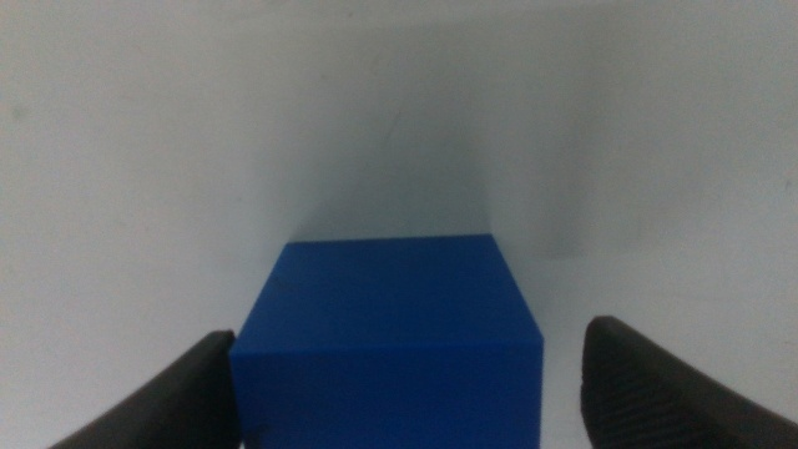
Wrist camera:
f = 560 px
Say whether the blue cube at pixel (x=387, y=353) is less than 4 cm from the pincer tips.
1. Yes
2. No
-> 1. Yes
